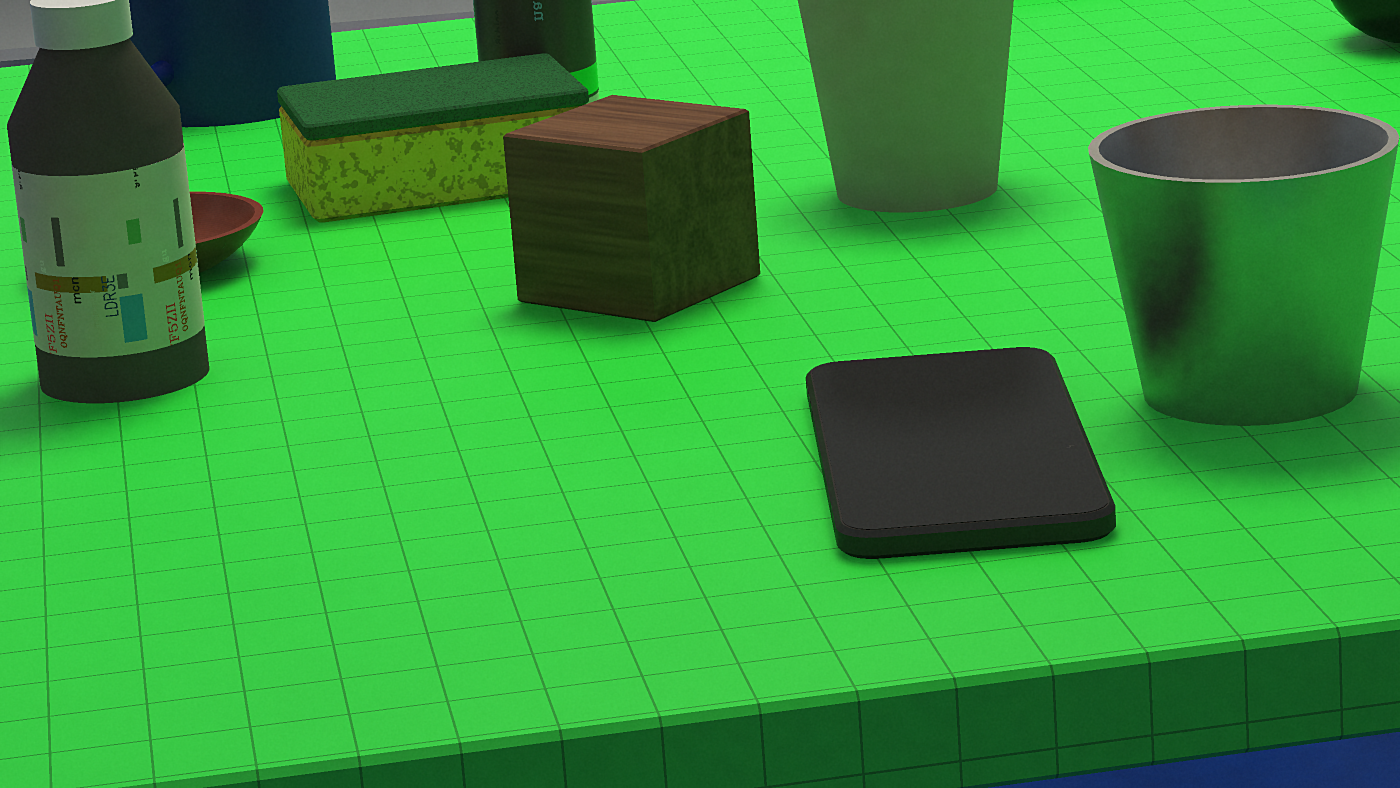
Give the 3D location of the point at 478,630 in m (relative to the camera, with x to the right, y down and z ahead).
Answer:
(-0.057, 0.061, 1.002)

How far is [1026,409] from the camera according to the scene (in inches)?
43.90

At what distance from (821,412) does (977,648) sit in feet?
0.57

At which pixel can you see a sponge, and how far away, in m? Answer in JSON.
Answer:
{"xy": [415, 133], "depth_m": 1.400}

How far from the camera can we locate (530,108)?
4.618 feet

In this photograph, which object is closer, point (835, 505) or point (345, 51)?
point (835, 505)

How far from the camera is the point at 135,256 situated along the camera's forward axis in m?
1.20

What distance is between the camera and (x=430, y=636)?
1000 millimetres

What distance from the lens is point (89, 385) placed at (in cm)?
121.1

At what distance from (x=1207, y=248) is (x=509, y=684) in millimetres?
252

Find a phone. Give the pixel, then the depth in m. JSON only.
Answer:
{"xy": [955, 454], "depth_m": 1.082}

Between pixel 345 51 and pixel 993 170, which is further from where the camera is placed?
pixel 345 51

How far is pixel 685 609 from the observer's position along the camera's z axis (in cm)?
100.5

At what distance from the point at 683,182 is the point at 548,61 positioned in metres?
0.22

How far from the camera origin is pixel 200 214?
1.38 meters

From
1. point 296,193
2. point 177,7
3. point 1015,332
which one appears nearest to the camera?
point 1015,332

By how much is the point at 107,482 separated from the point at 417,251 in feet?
0.79

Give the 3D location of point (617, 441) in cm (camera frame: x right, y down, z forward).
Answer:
(-2.4, 1.4, 114.0)

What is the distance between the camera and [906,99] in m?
1.34
